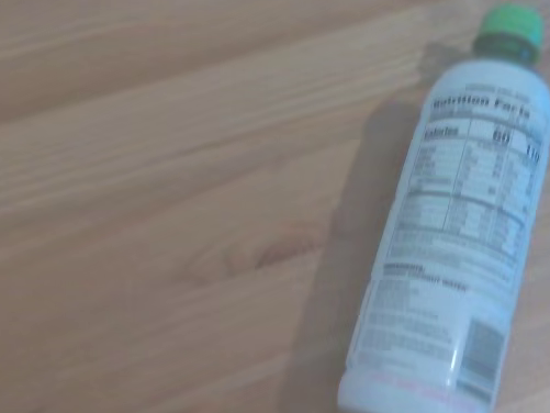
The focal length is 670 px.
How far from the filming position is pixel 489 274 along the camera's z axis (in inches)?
10.64

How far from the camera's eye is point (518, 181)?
0.28 m

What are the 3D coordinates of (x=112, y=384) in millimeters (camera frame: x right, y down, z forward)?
(-71, 79, 301)

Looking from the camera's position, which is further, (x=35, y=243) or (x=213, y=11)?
(x=213, y=11)

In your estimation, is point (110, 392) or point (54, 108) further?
point (54, 108)

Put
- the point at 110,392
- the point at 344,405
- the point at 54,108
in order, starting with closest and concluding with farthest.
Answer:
the point at 344,405 → the point at 110,392 → the point at 54,108

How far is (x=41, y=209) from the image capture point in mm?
322

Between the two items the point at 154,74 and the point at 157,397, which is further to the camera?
the point at 154,74

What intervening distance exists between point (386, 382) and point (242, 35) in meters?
0.19

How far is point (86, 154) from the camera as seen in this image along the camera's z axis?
1.085ft

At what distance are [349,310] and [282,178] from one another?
0.07m

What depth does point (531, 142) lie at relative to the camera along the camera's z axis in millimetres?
288

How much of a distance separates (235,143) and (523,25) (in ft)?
0.48

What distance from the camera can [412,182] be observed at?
0.29 m

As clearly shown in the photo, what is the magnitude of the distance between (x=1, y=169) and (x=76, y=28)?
83 mm

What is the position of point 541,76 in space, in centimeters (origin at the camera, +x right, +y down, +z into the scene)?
(14.1, -6.9, 35.6)

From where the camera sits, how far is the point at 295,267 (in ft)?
1.05

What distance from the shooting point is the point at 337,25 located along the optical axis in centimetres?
35.8

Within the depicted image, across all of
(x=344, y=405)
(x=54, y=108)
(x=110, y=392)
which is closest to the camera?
(x=344, y=405)

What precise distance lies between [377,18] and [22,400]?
0.835 ft

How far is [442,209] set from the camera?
278 millimetres

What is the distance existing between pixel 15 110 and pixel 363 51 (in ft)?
0.58

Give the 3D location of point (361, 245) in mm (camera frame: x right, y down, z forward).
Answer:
(42, 19, 326)
